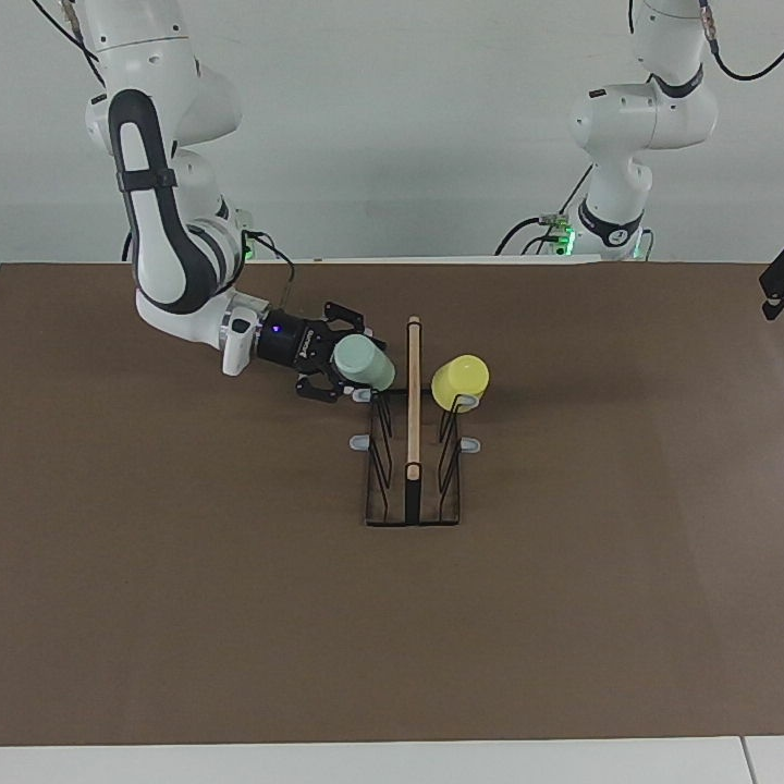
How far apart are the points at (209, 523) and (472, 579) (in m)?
0.374
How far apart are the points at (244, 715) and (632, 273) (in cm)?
96.9
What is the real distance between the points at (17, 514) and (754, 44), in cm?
178.9
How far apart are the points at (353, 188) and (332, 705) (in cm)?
141.1
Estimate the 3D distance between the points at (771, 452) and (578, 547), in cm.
35.4
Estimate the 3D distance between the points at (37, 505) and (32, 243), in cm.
129.0
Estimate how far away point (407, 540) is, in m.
0.931
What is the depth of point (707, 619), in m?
0.871
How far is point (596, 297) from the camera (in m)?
1.207
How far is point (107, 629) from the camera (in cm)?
85.3
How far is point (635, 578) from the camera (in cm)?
90.5
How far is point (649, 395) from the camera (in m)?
1.076
